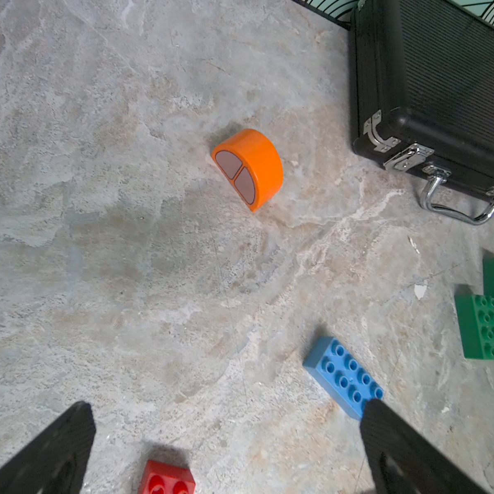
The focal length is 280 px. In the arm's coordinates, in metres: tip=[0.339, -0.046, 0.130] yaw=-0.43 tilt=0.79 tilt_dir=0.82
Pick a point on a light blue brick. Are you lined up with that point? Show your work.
Light blue brick: at (348, 383)
Spot straight below the gripper: (177, 369)
Error right in the picture ≈ 0.137 m
Error up in the picture ≈ -0.013 m
Picture right, in the arm's axes = (cos(yaw), sin(yaw)) = (cos(-0.43), sin(-0.43)) = (0.909, -0.417)
Picture up, in the arm's axes = (-sin(yaw), cos(yaw)) = (0.417, 0.909)
Move = error right · picture right + error up · picture up = 0.137 · (0.909, -0.417) + (-0.013) · (0.417, 0.909) = (0.119, -0.069) m
New position = tip + move = (0.339, -0.046) + (0.119, -0.069) = (0.458, -0.115) m
Distance to move = √(0.119² + (-0.069)²) = 0.138 m
Lined up (within 0.02 m)? 0.138 ≥ 0.02, so no
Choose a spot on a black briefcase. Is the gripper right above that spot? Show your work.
Black briefcase: at (458, 120)
Spot straight below the gripper: (177, 369)
Error right in the picture ≈ 0.268 m
Error up in the picture ≈ 0.221 m
Picture right, in the arm's axes = (cos(yaw), sin(yaw)) = (cos(-0.43), sin(-0.43)) = (0.909, -0.417)
Picture up, in the arm's axes = (-sin(yaw), cos(yaw)) = (0.417, 0.909)
Move = error right · picture right + error up · picture up = 0.268 · (0.909, -0.417) + 0.221 · (0.417, 0.909) = (0.336, 0.089) m
New position = tip + move = (0.339, -0.046) + (0.336, 0.089) = (0.675, 0.043) m
Distance to move = √(0.336² + 0.089²) = 0.348 m
Lined up (within 0.02 m)? 0.348 ≥ 0.02, so no
